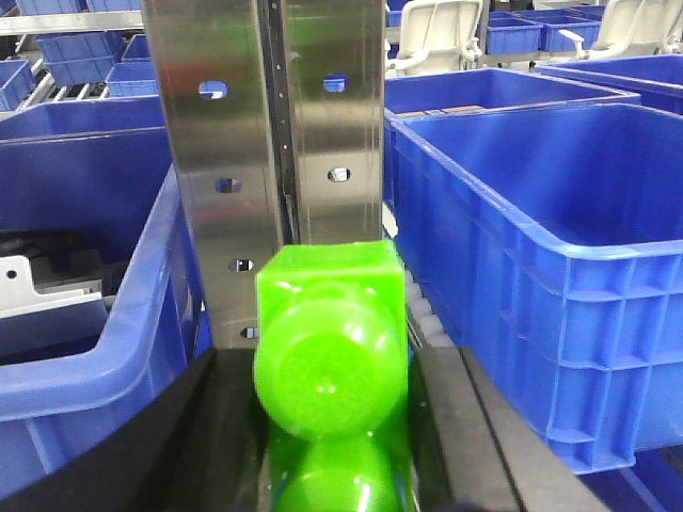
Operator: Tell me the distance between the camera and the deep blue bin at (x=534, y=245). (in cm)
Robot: 32 cm
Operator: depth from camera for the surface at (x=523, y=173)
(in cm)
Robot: 70 cm
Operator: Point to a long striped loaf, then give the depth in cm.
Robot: not found
